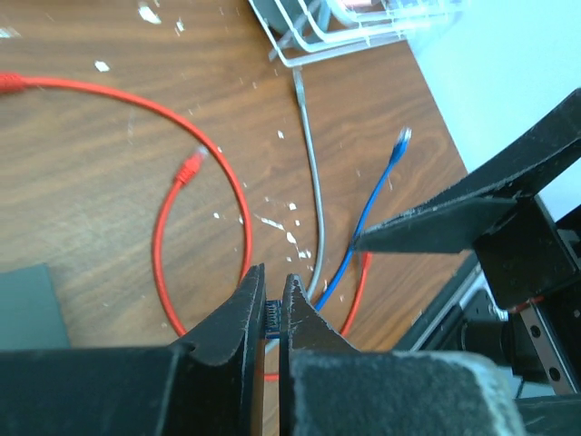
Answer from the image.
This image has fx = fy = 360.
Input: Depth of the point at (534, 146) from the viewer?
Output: 15.4 cm.
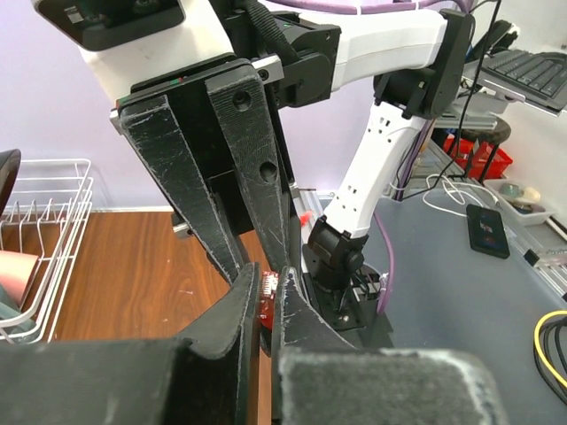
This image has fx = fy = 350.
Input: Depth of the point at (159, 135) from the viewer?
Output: 14.1 cm.
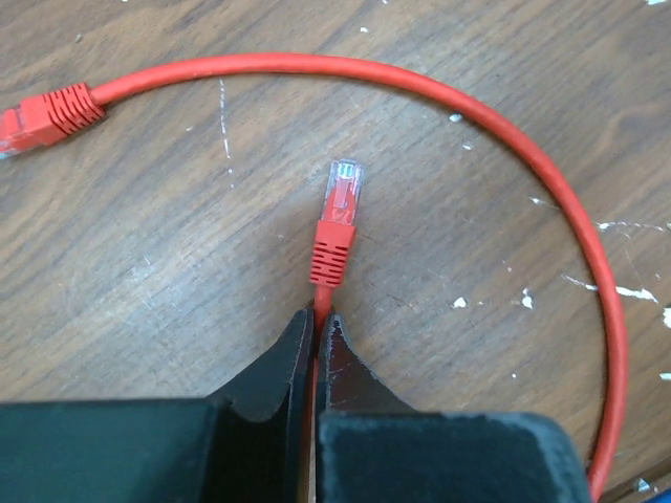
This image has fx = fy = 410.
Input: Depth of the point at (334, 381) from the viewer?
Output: 8.5 cm.
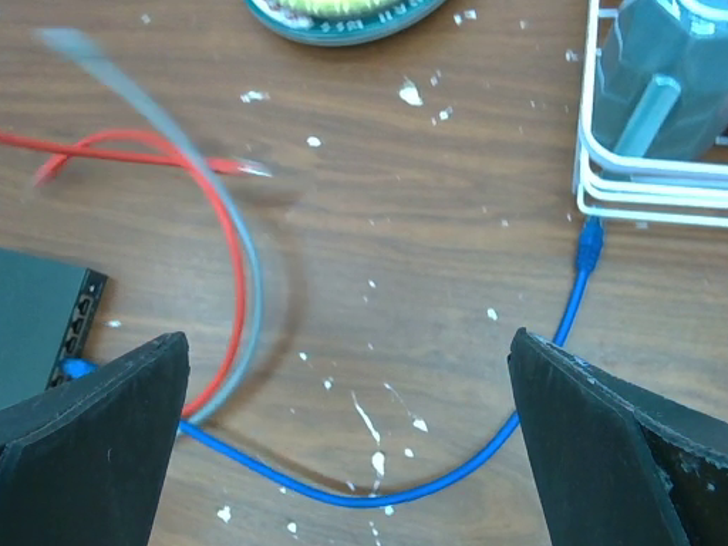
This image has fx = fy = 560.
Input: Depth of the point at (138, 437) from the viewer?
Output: 11.4 cm.
